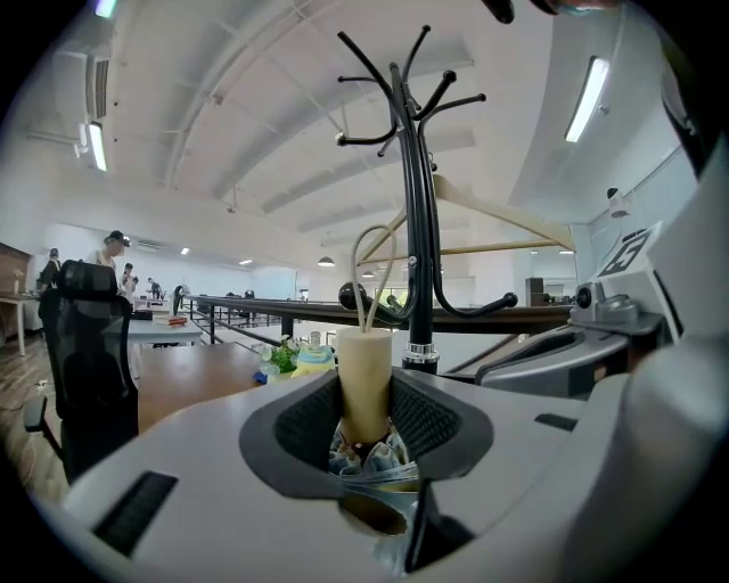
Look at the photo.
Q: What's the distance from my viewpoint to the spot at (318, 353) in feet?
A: I'd say 1.5 feet.
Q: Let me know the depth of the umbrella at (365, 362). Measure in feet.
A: 0.3 feet.
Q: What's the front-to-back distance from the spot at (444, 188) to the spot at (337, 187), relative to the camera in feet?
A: 9.9 feet farther.
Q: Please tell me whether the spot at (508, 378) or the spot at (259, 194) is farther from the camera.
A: I'd go with the spot at (259, 194).
